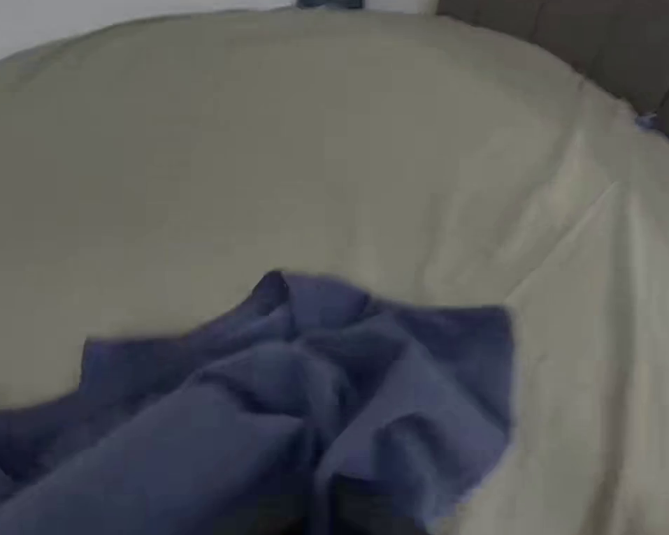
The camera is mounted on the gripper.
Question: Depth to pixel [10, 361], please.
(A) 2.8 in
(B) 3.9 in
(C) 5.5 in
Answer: (C) 5.5 in

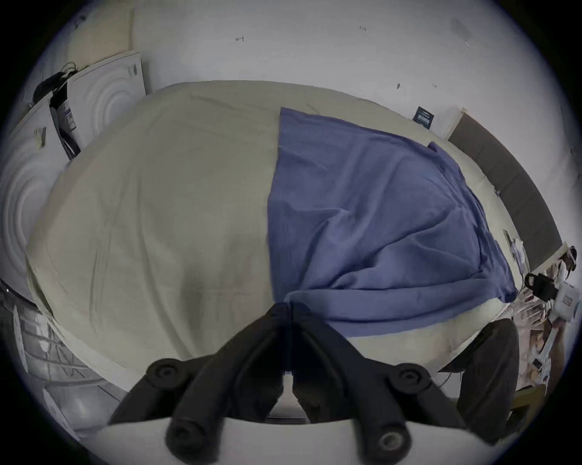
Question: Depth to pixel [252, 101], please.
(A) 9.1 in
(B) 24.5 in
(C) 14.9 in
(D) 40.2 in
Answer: (C) 14.9 in

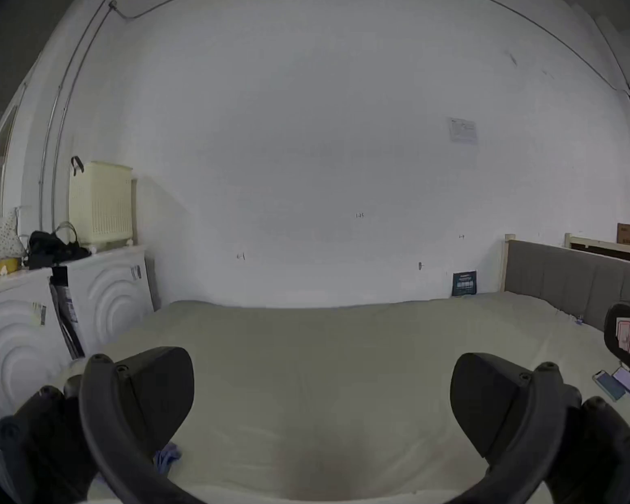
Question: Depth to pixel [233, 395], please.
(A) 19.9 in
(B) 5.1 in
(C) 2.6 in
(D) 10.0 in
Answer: (A) 19.9 in

